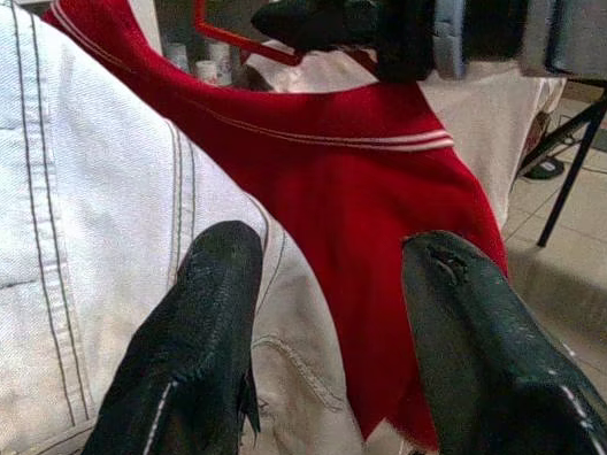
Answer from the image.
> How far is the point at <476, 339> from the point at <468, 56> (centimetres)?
19.4
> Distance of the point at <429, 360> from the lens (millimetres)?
83
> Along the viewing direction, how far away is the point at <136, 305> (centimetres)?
15.6
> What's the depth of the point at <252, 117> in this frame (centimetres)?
27.8
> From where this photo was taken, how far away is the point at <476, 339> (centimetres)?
6.6
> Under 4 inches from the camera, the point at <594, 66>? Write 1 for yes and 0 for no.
0
